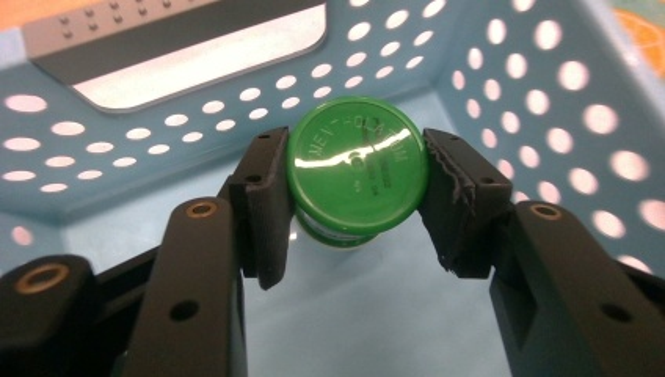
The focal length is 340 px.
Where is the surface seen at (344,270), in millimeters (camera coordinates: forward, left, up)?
(151, -5, -36)

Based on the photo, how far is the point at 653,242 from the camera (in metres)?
0.095

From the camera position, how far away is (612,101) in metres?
0.093

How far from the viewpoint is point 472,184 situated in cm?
7.6

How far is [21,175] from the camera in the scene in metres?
0.123

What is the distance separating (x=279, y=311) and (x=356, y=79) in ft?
0.349

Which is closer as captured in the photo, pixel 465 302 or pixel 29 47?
pixel 29 47

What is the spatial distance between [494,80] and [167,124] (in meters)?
0.128

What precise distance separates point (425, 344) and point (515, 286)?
8.5 centimetres

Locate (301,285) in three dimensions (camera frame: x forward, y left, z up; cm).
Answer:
(14.9, 1.3, -4.2)

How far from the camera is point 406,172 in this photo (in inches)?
3.56

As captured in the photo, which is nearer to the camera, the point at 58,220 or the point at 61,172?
the point at 61,172

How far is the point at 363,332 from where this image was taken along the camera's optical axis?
145 mm

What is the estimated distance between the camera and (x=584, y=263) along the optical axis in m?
0.060

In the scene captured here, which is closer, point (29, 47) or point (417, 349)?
point (29, 47)

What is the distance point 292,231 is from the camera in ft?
0.508

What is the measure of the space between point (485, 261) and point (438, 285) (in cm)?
7.1
